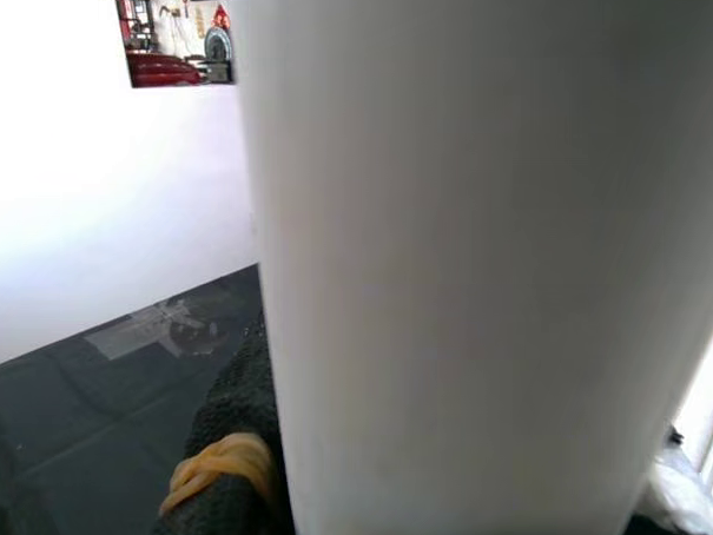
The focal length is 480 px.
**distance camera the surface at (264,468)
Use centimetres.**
The depth is 6.5 centimetres.

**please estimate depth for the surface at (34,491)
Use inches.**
I'd say 11.9 inches.

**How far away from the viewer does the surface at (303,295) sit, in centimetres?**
About 5.2 centimetres from the camera.

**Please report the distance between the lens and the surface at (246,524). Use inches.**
I'd estimate 2.5 inches.

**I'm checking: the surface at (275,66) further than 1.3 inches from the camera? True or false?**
True.

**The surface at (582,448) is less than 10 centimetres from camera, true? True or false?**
True.

